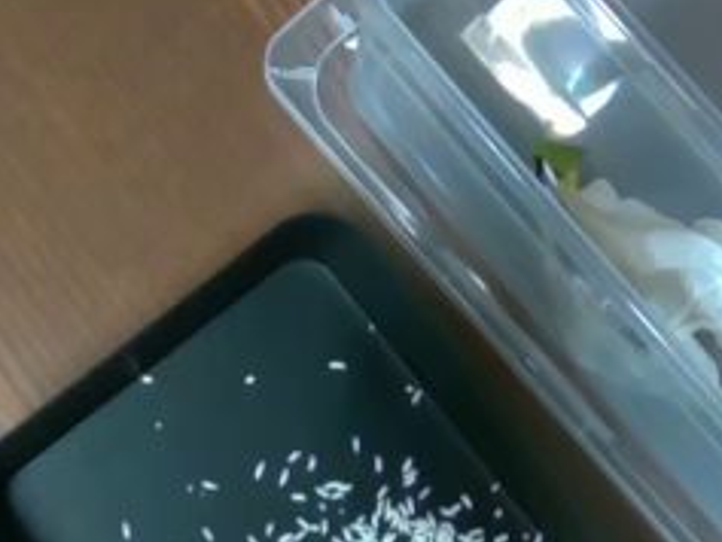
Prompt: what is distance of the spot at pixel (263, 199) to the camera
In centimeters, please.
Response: 41.0cm

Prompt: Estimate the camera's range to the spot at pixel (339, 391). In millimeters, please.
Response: 399mm

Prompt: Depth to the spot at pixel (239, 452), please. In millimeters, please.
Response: 386mm

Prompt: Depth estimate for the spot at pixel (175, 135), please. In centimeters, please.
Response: 40.8cm

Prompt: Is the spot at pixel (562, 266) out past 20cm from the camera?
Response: Yes

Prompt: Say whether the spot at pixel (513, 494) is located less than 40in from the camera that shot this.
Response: Yes

